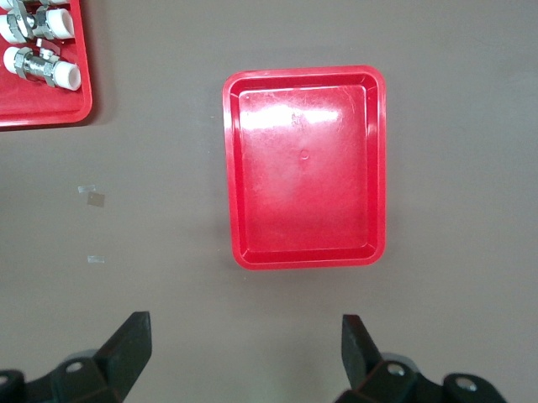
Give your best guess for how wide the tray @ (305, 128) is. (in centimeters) 26.3cm.
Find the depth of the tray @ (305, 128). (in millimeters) 555mm.
